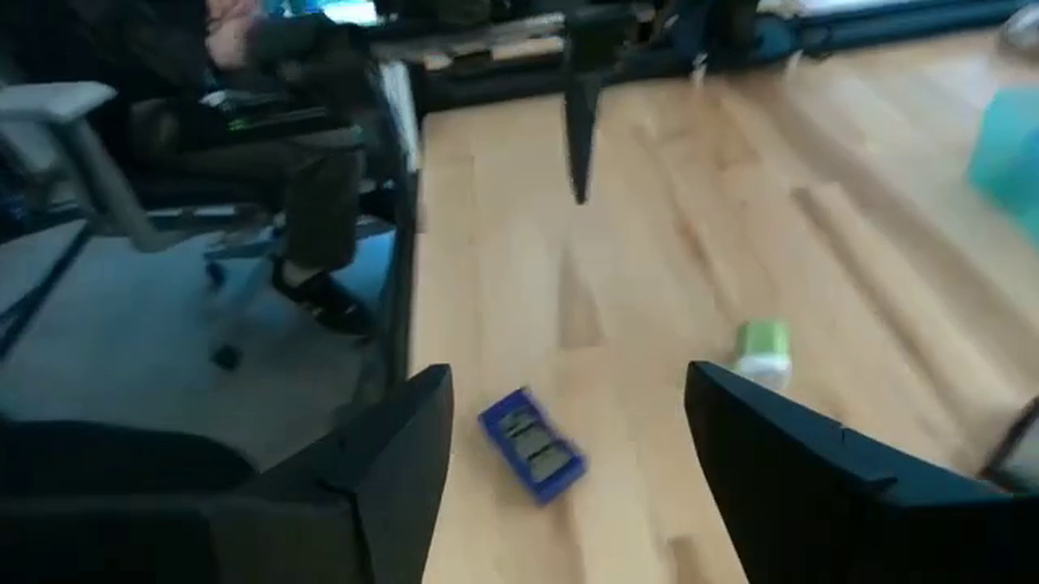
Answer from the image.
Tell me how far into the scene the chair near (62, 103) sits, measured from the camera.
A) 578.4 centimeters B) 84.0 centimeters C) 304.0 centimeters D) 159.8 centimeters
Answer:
B)
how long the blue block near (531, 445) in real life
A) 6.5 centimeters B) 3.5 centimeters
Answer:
A)
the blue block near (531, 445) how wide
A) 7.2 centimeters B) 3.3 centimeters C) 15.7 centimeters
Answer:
B)
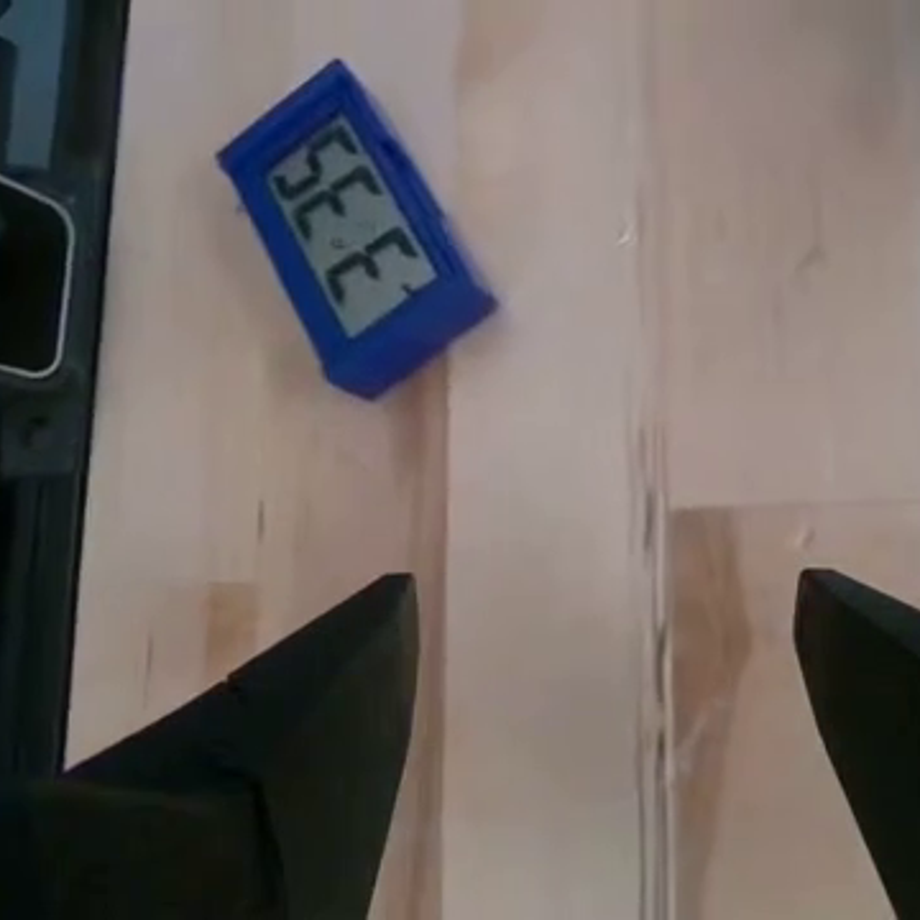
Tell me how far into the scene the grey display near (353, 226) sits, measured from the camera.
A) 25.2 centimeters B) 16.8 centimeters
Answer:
B)
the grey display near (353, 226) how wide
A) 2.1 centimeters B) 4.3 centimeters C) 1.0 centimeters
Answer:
A)
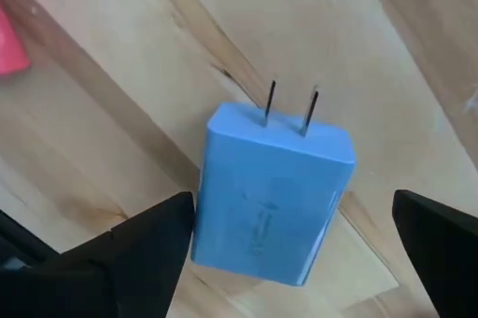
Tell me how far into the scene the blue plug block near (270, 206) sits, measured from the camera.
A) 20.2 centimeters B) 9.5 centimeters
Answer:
B)
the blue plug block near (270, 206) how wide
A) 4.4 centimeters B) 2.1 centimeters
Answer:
A)
